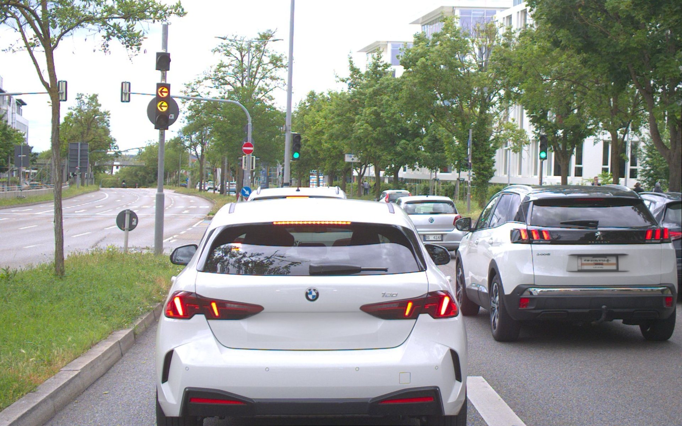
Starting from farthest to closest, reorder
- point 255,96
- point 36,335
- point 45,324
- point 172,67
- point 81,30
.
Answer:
1. point 255,96
2. point 172,67
3. point 81,30
4. point 45,324
5. point 36,335

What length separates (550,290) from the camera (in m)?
11.0

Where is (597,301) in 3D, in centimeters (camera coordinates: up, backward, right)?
(-82, -1091, 232)

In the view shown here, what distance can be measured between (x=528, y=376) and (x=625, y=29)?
22820mm

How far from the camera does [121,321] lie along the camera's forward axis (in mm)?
12166

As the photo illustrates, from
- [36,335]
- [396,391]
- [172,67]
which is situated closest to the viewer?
[396,391]

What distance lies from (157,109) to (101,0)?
7.93m

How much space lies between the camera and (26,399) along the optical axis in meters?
8.02

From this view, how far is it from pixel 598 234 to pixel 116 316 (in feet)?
16.0

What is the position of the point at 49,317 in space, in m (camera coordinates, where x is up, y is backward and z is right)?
(-1.10, -12.38, -2.94)

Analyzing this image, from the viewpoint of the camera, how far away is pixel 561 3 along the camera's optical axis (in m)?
31.7

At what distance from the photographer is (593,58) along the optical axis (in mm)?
34985

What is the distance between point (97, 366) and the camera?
9528mm

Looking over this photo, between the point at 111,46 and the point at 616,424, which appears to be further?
the point at 111,46

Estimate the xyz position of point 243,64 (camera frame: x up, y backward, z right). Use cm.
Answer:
(941, -7966, -622)

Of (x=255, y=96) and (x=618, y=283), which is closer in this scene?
(x=618, y=283)

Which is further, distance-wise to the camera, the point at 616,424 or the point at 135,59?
the point at 135,59

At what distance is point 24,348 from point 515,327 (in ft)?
15.1

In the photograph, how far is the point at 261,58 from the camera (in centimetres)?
7678

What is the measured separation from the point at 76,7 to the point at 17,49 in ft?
6.84

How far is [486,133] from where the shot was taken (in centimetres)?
6529

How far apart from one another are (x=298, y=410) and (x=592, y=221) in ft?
17.6

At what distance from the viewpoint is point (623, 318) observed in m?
10.9
